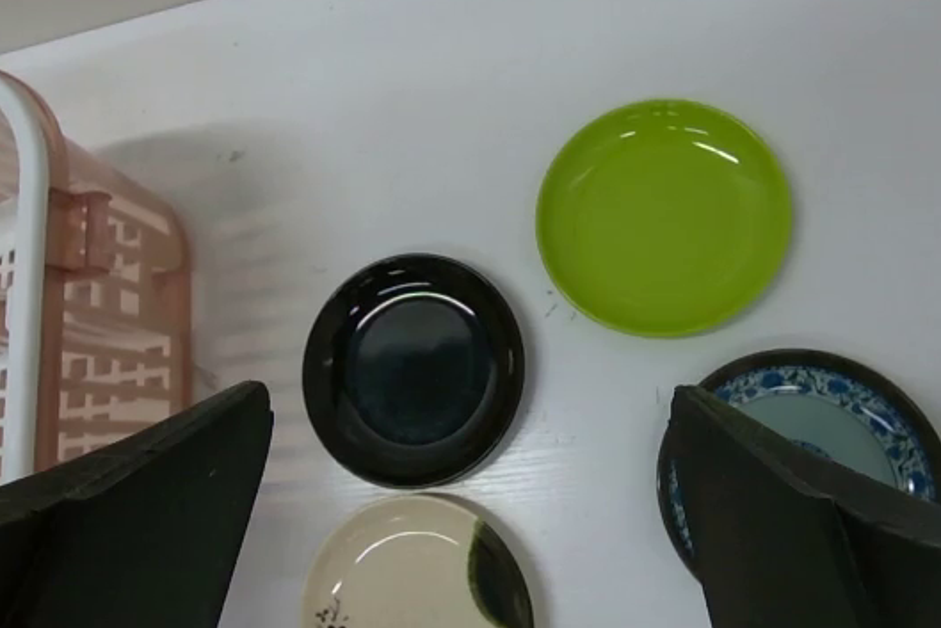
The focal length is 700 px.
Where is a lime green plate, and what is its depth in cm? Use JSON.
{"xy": [662, 200], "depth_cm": 43.7}
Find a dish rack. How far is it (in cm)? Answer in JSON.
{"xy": [48, 265], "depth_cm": 35.1}
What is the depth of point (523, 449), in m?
0.43
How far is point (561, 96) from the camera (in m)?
0.47
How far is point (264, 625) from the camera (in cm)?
45.4
